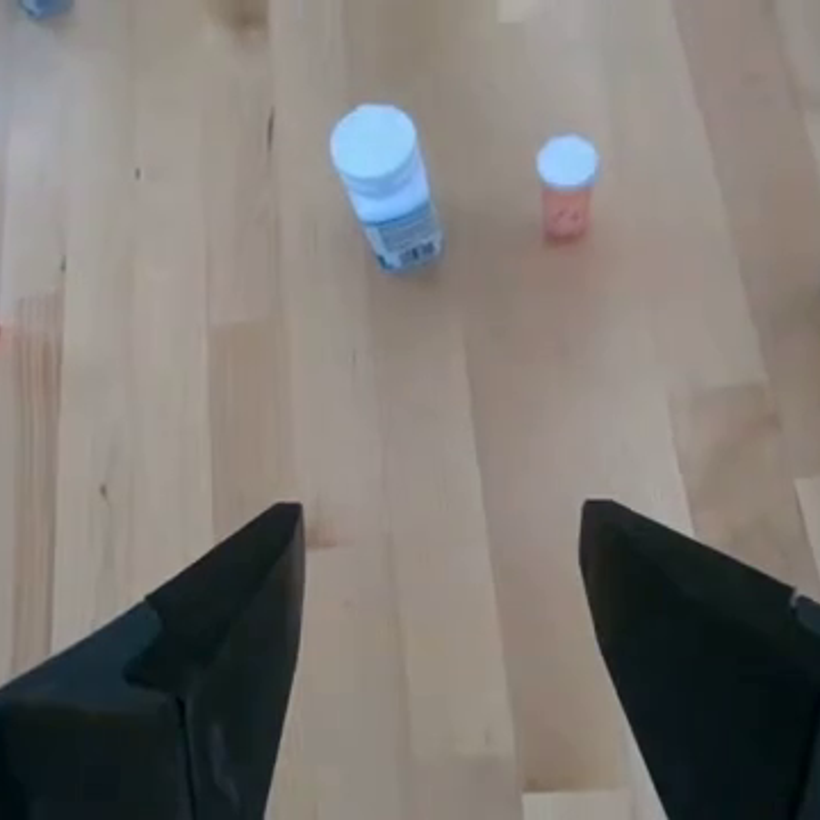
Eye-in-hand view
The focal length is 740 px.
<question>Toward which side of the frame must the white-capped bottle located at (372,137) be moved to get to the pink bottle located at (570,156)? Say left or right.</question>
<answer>Right</answer>
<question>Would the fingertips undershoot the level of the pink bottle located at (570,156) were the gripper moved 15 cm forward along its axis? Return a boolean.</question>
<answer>True</answer>
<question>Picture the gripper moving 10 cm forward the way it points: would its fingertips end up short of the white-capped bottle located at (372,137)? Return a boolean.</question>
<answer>True</answer>
